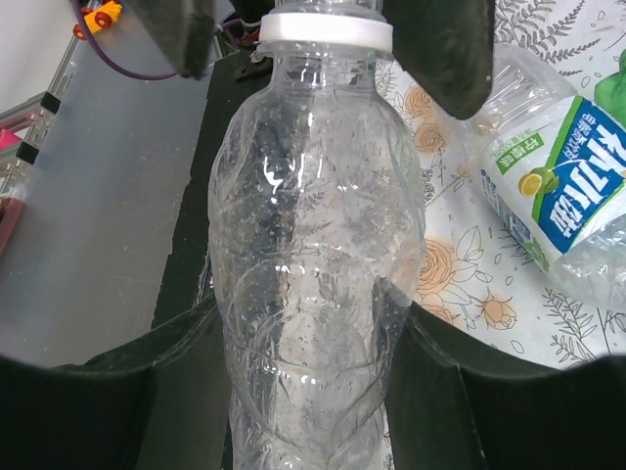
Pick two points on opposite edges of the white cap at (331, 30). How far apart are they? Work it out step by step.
Physical span ≈ 2.8 cm
Edges: (261, 25), (391, 36)
Span in the image = √((391 − 261)² + (36 − 25)²) = 130 px
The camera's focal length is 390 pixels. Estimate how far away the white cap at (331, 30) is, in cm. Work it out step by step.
Depth = focal length × physical span / span in the image = 390 × 2.8 / 130 = 8.4 cm
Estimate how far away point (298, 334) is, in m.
0.082
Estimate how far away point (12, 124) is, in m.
0.712
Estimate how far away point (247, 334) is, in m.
0.087
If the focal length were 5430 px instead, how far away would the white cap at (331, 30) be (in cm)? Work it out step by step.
Depth = focal length × physical span / span in the image = 5430 × 2.8 / 130 = 117.0 cm
